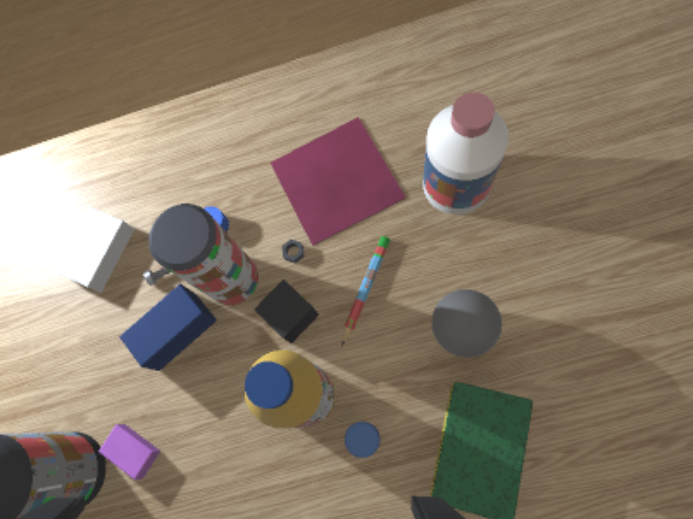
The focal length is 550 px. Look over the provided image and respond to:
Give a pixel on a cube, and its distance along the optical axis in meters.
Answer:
[287, 311], 0.476 meters

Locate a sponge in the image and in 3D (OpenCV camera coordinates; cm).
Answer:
[481,452], at (10.6, 15.2, 43.7)

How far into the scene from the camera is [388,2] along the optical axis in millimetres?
1563

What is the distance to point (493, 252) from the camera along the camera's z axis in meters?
0.512

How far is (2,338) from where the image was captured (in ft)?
1.753

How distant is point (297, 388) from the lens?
36.9cm

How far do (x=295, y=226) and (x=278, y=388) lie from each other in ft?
0.725

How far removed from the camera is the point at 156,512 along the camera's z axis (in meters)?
0.473

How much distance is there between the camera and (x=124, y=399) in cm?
50.5

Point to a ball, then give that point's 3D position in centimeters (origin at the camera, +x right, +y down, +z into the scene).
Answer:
(466, 323), at (9.4, 5.1, 44.0)

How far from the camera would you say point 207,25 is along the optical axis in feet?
5.274

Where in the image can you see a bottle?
(297,390)

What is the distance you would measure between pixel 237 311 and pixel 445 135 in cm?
24.8

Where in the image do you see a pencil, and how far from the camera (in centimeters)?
(366, 287), 50.5 centimeters

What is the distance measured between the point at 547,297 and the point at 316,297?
20.5 cm

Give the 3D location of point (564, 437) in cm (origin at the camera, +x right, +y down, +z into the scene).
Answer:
(17.8, 14.6, 46.2)

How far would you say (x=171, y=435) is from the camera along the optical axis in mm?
491

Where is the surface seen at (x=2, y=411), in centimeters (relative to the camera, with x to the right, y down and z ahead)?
(-33.7, 14.9, 51.3)

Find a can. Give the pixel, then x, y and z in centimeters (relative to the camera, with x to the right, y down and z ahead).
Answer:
(202, 254), at (-10.6, -0.4, 39.6)
